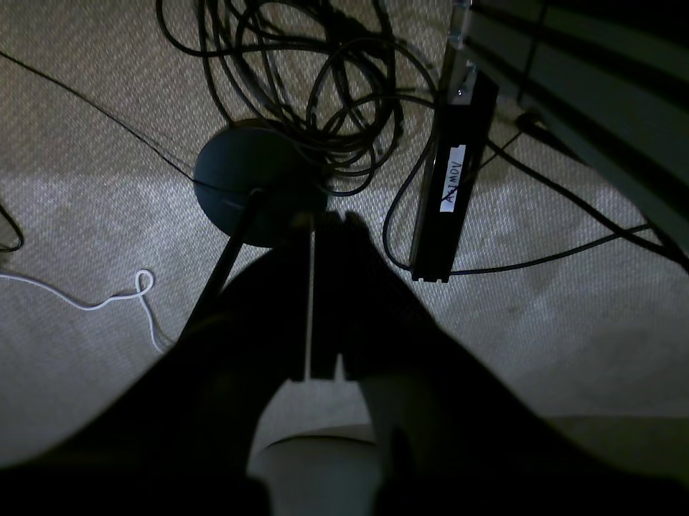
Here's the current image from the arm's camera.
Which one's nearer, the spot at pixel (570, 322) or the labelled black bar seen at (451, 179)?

the labelled black bar seen at (451, 179)

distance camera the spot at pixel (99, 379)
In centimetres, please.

~100.5 centimetres

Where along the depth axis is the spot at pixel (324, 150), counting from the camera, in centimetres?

~63.7 centimetres

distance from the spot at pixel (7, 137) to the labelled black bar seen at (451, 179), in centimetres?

~77.3 centimetres

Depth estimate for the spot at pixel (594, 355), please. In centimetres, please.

~83.3 centimetres

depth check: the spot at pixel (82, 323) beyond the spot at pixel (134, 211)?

yes

